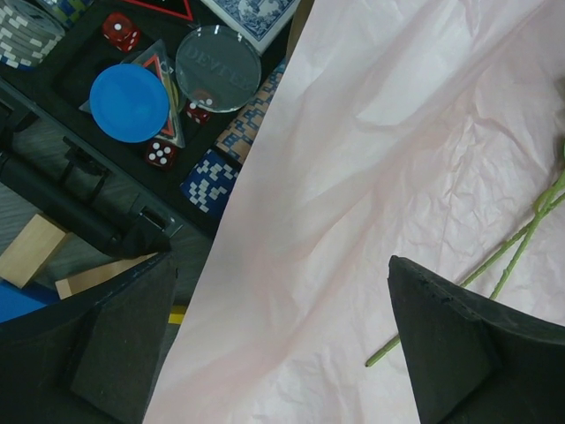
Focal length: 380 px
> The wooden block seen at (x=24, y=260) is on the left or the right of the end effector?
Left.
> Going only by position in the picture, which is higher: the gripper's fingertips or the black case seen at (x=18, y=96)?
The black case seen at (x=18, y=96).
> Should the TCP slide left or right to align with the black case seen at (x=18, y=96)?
Left.
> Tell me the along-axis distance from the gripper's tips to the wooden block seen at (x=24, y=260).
6.6cm.
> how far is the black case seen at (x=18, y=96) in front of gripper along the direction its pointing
12.8cm.
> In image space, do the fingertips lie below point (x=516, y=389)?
No.
